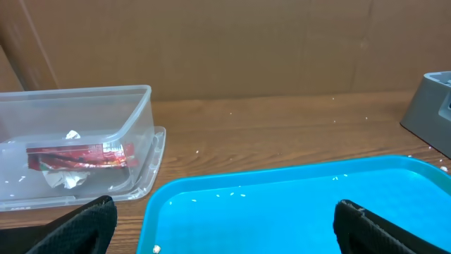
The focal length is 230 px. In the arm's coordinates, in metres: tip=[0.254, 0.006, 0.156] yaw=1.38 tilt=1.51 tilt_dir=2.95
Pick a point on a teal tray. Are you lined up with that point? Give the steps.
Teal tray: at (254, 212)
Spot straight below the gripper: below the picture
Offset right in the picture: about 0.033 m
Offset up in the picture: about 0.136 m
Picture right, in the arm's axes = (cos(yaw), sin(yaw)) = (cos(1.38), sin(1.38)) = (0.190, 0.982)
Picture up, in the arm's axes = (-sin(yaw), cos(yaw)) = (-0.982, 0.190)
Move = offset right * picture right + offset up * picture up = 0.033 * (0.190, 0.982) + 0.136 * (-0.982, 0.190) = (-0.127, 0.058) m
New position = tip + move = (0.254, 0.006) + (-0.127, 0.058) = (0.127, 0.064) m
Length of the move = sqrt((-0.127)^2 + 0.058^2) = 0.140 m
Lined up (within 0.02 m)? 0.140 >= 0.02, so no
